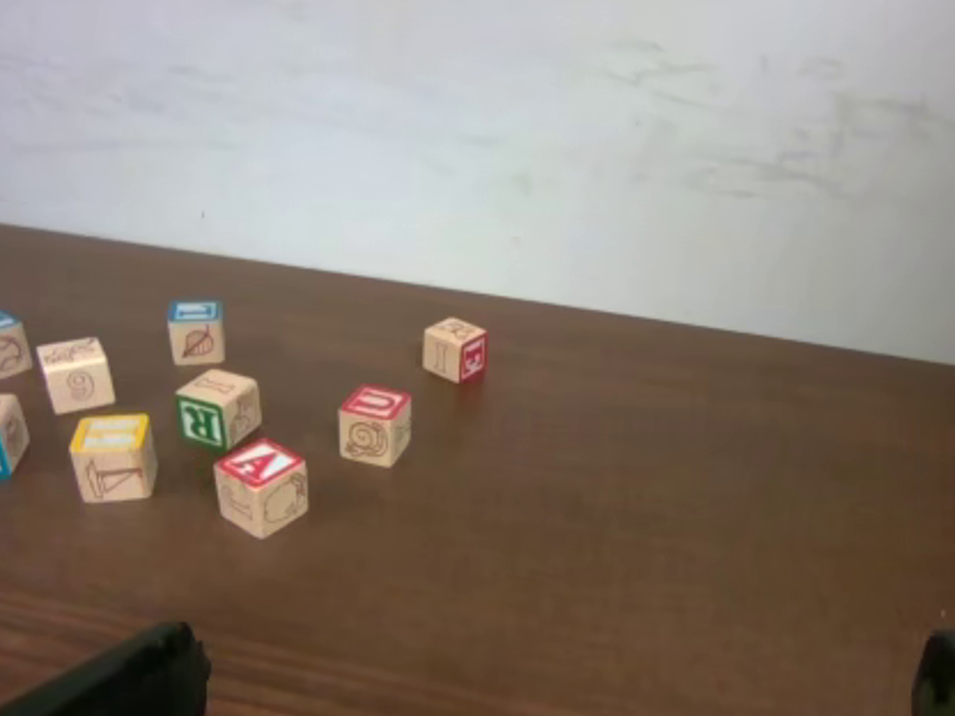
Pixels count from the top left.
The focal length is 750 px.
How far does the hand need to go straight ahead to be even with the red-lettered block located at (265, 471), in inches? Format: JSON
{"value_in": 8.8}
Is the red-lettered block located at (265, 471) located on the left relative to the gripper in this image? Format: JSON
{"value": true}
